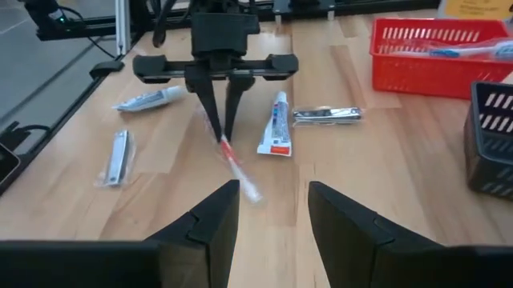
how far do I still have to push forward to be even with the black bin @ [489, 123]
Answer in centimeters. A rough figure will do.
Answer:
17
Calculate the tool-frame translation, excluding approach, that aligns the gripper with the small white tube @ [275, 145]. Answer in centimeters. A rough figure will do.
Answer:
right: 1; down: 4
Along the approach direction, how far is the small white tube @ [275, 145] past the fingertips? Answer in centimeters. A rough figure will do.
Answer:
17
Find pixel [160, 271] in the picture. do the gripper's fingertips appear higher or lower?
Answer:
higher
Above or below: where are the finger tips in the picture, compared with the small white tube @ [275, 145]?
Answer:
below
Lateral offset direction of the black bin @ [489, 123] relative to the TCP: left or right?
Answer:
right
